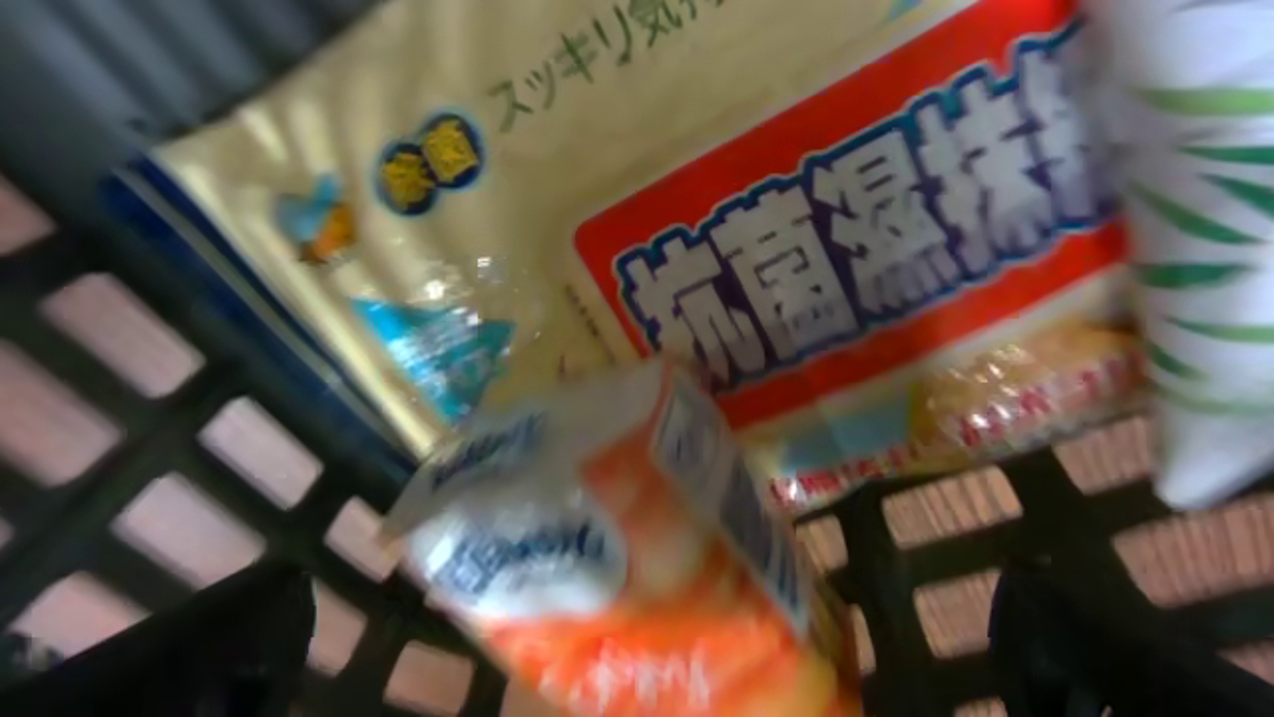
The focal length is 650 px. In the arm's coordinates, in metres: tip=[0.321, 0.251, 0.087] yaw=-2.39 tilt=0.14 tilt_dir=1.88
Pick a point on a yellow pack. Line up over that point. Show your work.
Yellow pack: at (799, 220)
Where the gripper would land: (632, 589)
Offset right in the picture: about 0.022 m
Offset up in the picture: about 0.045 m
Picture right, in the arm's axes = (cos(yaw), sin(yaw)) = (cos(-2.39), sin(-2.39)) = (-0.731, -0.683)
Picture up, in the arm's axes = (-sin(yaw), cos(yaw)) = (0.683, -0.731)
Move = offset right * picture right + offset up * picture up = 0.022 * (-0.731, -0.683) + 0.045 * (0.683, -0.731) = (0.015, -0.048) m
New position = tip + move = (0.321, 0.251) + (0.015, -0.048) = (0.336, 0.203) m
Distance to move = sqrt(0.015^2 + (-0.048)^2) = 0.050 m
Lined up before the move (within 0.02 m)? 0.050 >= 0.02, so no
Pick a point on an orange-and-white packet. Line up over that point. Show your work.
Orange-and-white packet: at (620, 558)
Where the gripper would land: (632, 589)
Offset right in the picture: about -0.001 m
Offset up in the picture: about 0.015 m
Picture right, in the arm's axes = (cos(yaw), sin(yaw)) = (cos(-2.39), sin(-2.39)) = (-0.731, -0.683)
Picture up, in the arm's axes = (-sin(yaw), cos(yaw)) = (0.683, -0.731)
Move = offset right * picture right + offset up * picture up = -0.001 * (-0.731, -0.683) + 0.015 * (0.683, -0.731) = (0.011, -0.010) m
New position = tip + move = (0.321, 0.251) + (0.011, -0.010) = (0.332, 0.241) m
Distance to move = sqrt(0.011^2 + (-0.010)^2) = 0.015 m
Lined up before the move (within 0.02 m)? 0.015 < 0.02, so yes
